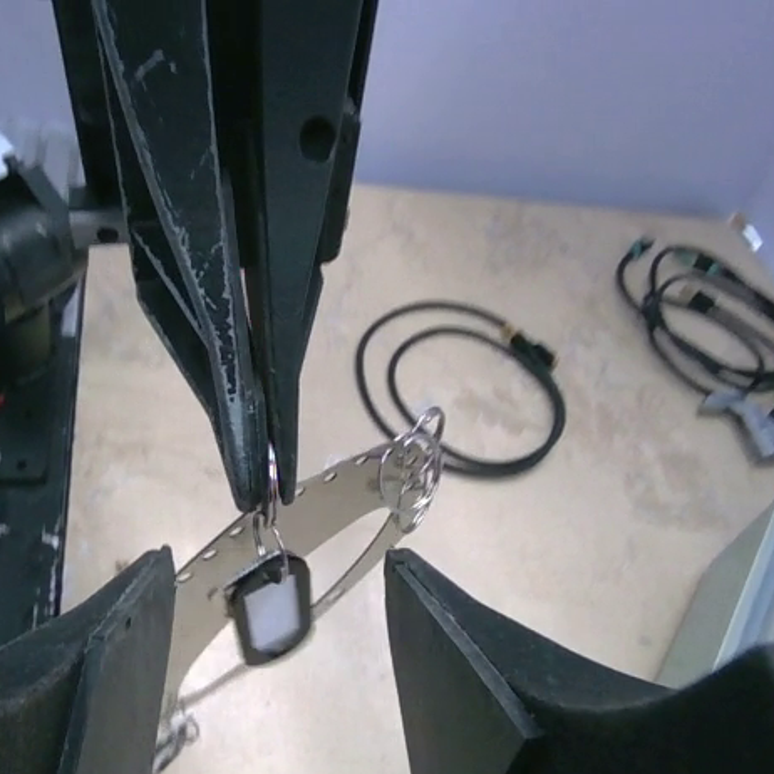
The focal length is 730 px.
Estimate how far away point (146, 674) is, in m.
0.110
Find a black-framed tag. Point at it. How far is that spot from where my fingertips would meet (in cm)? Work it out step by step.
Where the fingertips would meet: pixel (280, 539), depth ~ 14.8 cm
Black-framed tag: pixel (268, 593), depth ~ 17.7 cm
Ahead = object depth - fingertip depth = 17.7 - 14.8 = 2.9 cm
Right of the fingertips ~ -0.3 cm
Down from the fingertips ~ 1.9 cm
Distance = sqrt(ahead**2 + right**2 + down**2) = sqrt(2.9**2 + (-0.3)**2 + 1.9**2) = 3.5 cm
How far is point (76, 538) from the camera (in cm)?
44.5
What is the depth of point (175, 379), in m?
0.535
